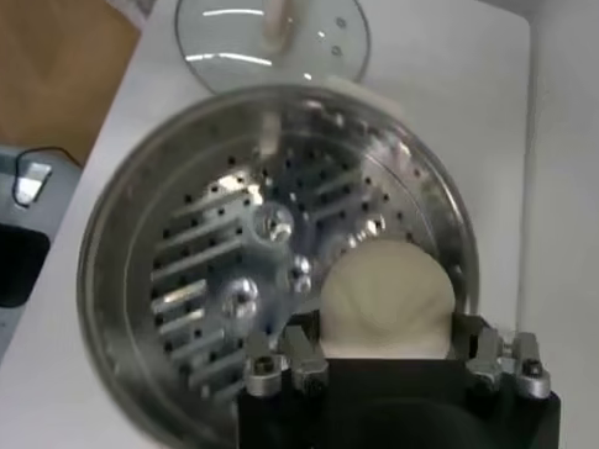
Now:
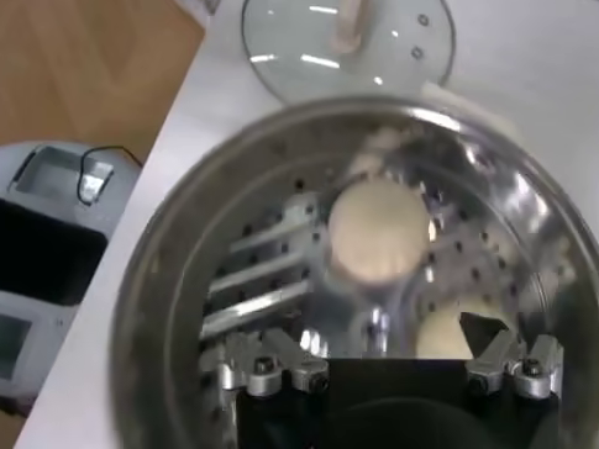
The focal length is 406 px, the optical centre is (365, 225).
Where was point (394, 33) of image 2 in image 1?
[320, 34]
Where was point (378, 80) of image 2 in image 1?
[307, 76]
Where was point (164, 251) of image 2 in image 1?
[118, 213]
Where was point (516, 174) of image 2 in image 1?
[400, 143]
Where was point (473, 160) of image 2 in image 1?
[370, 135]
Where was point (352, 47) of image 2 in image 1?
[278, 46]
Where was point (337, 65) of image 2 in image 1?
[270, 64]
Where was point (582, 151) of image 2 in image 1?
[481, 132]
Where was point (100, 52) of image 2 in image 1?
[26, 52]
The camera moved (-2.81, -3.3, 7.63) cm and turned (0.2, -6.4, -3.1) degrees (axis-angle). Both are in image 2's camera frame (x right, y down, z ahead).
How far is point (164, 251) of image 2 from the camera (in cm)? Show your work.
Match in image 1: (118, 213)
Lens distortion: small
Without the rotation = (118, 213) rotated by (-0.2, 6.4, 3.1) degrees = (177, 204)
Parallax in y = 204 - 251 = -47 px
Pixels from centre = 204 - 225 = -21 px
Depth = (focal length × move down - pixels from centre × move ahead) / parallax = (406 × (-3.3) - (-21) × 7.63) / (-47) = (-1339.8 - (-160.23)) / (-47) = -1179.57 / (-47) = 25.1 cm
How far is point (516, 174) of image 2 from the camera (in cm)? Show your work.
Match in image 1: (400, 143)
Lens distortion: small
Without the rotation = (400, 143) rotated by (-0.2, 6.4, 3.1) degrees = (451, 146)
Parallax in x = 451 - 516 = -65 px
Pixels from centre = 451 - 365 = 86 px
Depth = (focal length × move right - pixels from centre × move ahead) / parallax = (406 × (-2.81) - 86 × 7.63) / (-65) = (-1140.86 - 656.18) / (-65) = -1797.04 / (-65) = 27.6 cm
